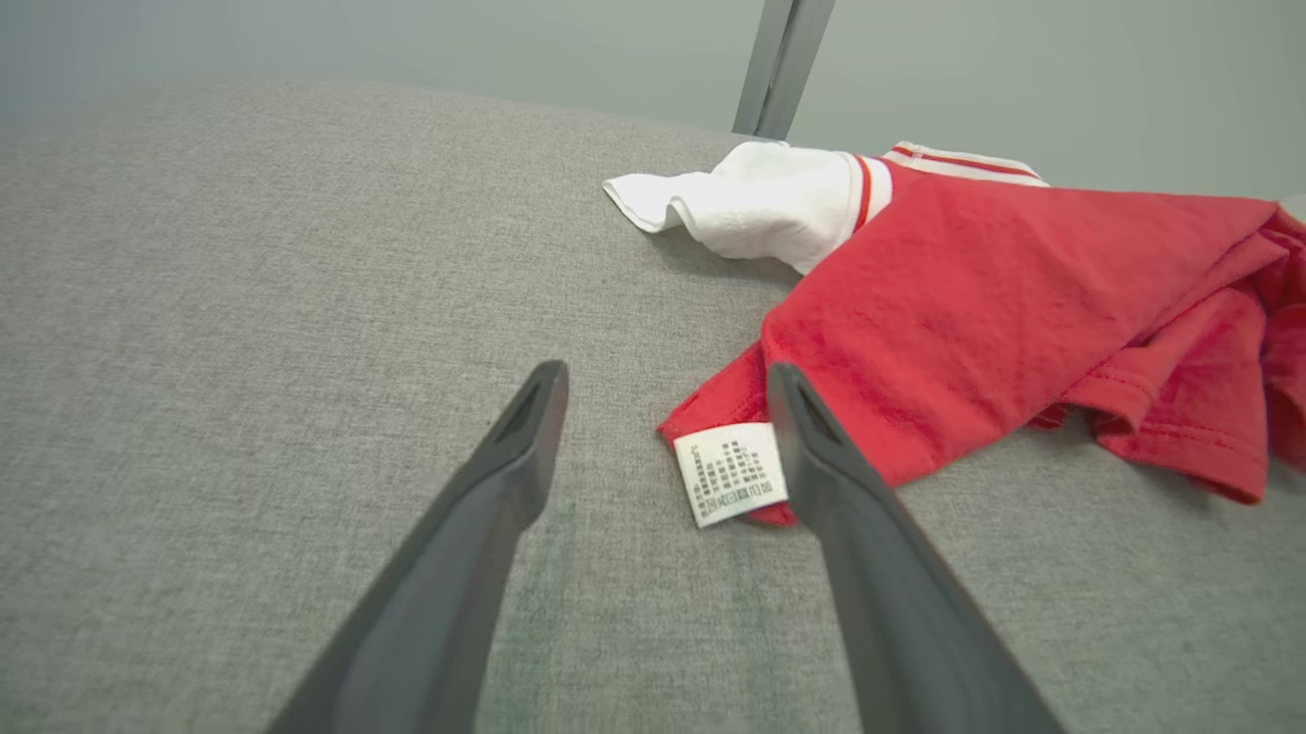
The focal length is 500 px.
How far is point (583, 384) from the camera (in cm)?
16.3
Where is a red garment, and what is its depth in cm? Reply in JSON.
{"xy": [1013, 302], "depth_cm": 16.1}
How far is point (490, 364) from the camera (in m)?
0.163
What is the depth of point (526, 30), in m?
0.550
